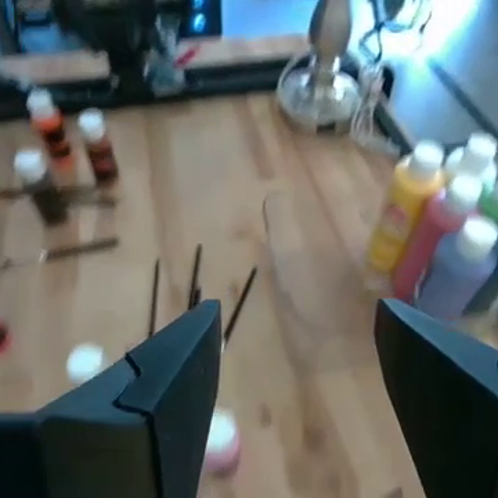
[request] Was the camera aimed too far right to have the blue bottle at (464, 262) centred?
[reply] No
[request] Scanning the photo from its left edge to its right, does the centre come before or after the pink bottle at (451, 206)?
[reply] Before
